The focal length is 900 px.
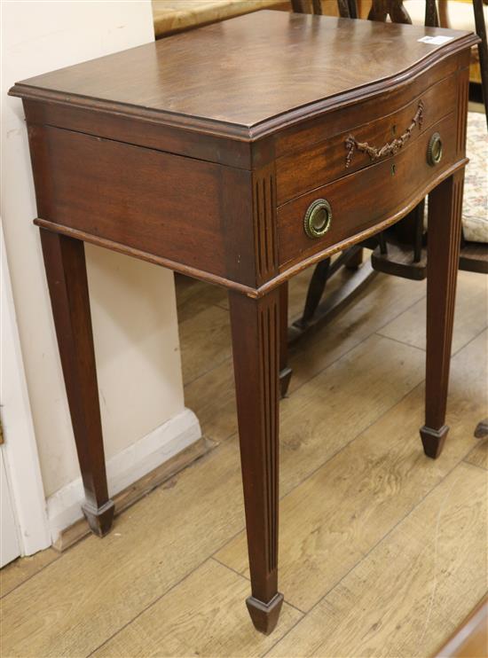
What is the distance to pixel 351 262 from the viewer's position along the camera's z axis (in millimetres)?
2555

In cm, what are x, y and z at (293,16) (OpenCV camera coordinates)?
(9, -57, 162)

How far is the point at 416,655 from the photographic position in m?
1.40

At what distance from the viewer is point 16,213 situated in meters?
1.42

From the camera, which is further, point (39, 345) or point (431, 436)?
point (431, 436)

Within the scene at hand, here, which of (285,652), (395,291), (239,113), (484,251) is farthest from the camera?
(395,291)

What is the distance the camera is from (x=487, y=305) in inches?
96.7

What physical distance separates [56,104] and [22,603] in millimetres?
841

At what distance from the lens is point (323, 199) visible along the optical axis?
1187mm

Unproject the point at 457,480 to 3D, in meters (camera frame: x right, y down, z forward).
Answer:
(0.43, 0.30, 1.79)

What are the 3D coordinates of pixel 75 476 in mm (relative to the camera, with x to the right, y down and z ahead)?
(-318, 280, 1695)

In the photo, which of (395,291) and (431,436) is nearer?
(431,436)

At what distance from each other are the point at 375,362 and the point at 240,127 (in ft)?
4.12

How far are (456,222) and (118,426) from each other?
75cm

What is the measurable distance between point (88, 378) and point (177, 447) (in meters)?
0.38

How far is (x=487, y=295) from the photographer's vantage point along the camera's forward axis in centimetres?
250

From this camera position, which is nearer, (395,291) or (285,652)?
(285,652)

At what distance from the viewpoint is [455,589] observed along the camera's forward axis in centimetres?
153

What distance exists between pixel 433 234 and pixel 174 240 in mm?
590

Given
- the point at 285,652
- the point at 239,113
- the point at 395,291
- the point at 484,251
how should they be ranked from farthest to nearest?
the point at 395,291 > the point at 484,251 > the point at 285,652 > the point at 239,113

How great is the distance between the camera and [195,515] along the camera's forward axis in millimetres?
1725

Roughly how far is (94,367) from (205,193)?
54 cm

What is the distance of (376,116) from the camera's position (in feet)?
4.03
